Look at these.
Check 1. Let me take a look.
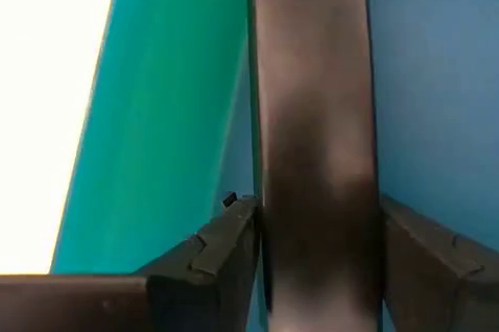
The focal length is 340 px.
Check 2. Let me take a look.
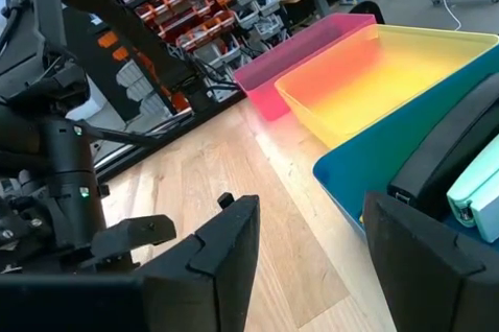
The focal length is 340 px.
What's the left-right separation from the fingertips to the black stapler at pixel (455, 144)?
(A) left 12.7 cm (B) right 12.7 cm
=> B
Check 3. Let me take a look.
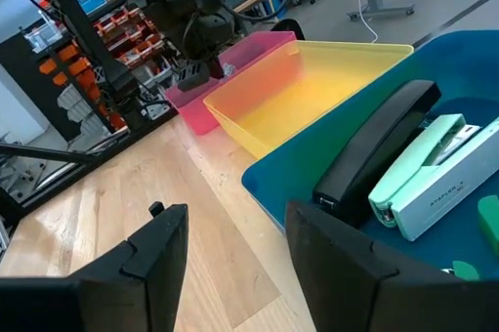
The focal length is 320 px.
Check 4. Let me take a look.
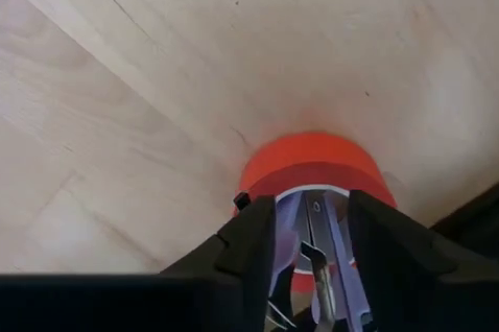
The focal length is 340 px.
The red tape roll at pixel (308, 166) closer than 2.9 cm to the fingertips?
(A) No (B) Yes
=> B
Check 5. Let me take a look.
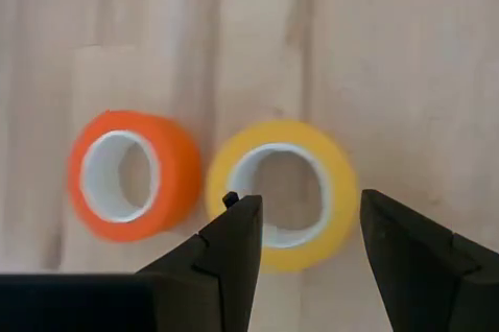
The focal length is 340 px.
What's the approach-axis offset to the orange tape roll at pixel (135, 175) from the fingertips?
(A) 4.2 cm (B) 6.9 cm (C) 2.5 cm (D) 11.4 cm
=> B
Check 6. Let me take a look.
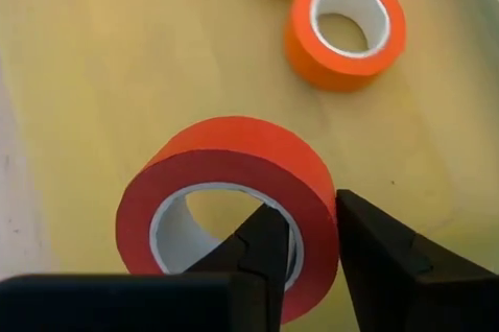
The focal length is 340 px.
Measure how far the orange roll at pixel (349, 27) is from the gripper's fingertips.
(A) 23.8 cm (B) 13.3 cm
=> B
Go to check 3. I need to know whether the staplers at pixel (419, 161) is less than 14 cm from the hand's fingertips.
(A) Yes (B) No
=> B
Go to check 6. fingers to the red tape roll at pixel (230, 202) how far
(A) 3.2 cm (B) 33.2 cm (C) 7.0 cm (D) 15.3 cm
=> C
